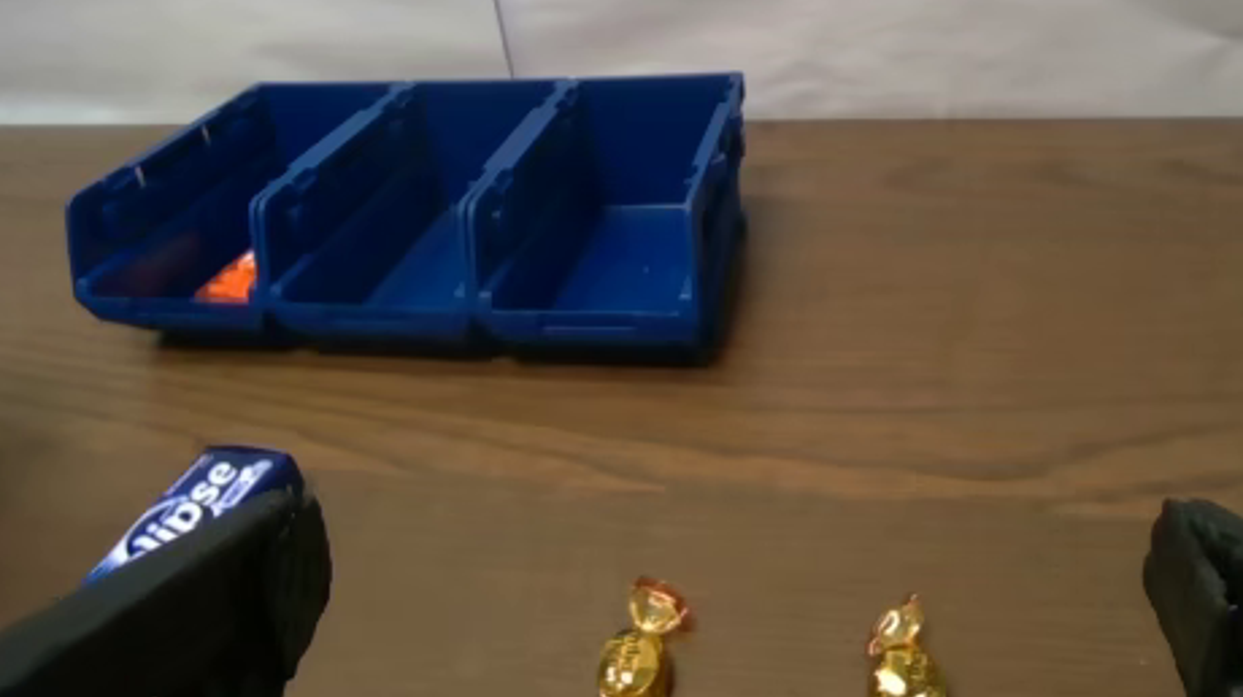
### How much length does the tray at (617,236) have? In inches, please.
12.2 in

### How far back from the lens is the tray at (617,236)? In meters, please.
0.491 m

